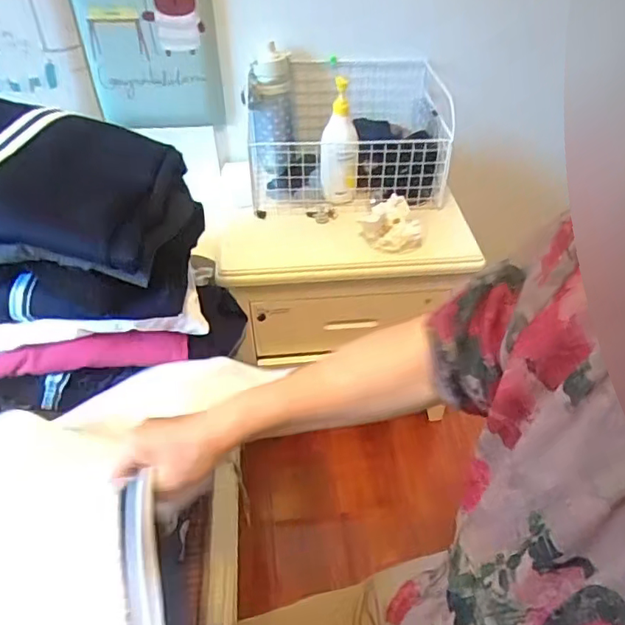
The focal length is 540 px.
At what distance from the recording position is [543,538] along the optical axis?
0.869 ft

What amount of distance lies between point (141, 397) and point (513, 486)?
1.584 ft

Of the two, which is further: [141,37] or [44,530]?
[141,37]

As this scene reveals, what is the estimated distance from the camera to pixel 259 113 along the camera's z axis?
3.635 ft

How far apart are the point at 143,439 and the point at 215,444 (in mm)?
64

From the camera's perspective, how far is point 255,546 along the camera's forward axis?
1098mm

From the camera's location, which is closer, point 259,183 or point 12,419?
point 12,419

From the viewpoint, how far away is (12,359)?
68.4 cm

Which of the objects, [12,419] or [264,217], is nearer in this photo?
[12,419]

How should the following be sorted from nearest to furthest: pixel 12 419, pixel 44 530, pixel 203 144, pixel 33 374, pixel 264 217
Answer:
1. pixel 44 530
2. pixel 12 419
3. pixel 33 374
4. pixel 264 217
5. pixel 203 144

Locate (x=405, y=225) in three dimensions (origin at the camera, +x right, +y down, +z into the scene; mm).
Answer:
(169, -158, 978)

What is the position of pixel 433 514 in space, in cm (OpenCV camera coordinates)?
(25.9, 43.0, 114.5)

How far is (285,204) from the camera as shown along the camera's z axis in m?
1.06

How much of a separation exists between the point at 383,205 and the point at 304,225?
163 mm

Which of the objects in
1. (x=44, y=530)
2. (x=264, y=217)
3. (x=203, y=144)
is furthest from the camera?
(x=203, y=144)

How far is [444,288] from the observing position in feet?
3.46

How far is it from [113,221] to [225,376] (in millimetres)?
234

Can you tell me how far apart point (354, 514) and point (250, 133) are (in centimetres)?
83.5

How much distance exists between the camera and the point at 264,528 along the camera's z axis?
3.639 feet

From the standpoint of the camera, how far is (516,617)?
27.8cm

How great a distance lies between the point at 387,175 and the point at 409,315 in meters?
0.28

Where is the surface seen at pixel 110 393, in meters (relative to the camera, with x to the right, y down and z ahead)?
(-0.244, 0.098, 0.663)

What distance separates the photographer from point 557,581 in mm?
262
